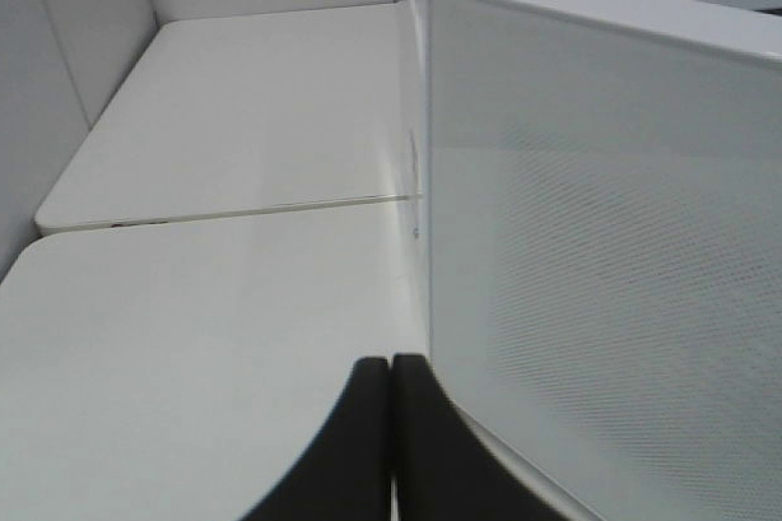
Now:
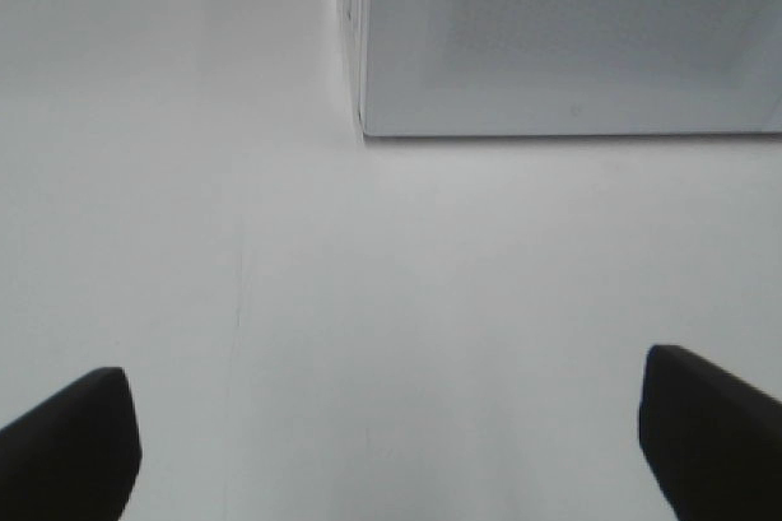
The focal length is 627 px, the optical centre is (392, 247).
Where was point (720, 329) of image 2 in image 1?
out of view
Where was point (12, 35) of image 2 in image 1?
[27, 300]
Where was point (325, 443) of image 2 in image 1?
out of view
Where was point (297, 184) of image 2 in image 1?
hidden
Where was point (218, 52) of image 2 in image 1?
[263, 296]
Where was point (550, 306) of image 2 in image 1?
out of view
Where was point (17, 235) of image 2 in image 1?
out of view
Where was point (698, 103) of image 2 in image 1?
out of view
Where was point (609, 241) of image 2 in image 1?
out of view
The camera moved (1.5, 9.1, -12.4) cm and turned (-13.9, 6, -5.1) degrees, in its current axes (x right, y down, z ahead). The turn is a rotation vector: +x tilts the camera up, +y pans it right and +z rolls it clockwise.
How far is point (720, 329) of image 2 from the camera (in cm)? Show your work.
Match in image 1: out of view, so can't triangulate
Depth ≈ 42.5 cm
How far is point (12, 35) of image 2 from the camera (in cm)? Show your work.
Match in image 1: (27, 300)
Lens distortion: small
With the camera's turn undone = (27, 300) rotated by (13.9, -6, 5.1) degrees = (-71, 106)
Shift in x = -71 − 12 = -83 px
Pixels from centre = -71 − 392 = -463 px
Depth = (focal length × move right − pixels from centre × move ahead) ÷ shift = (627 × 1.5 − (-463) × (-12.4)) ÷ (-83) = (940.5 − 5741.2) ÷ (-83) = -4800.7 ÷ (-83) = 57.8 cm
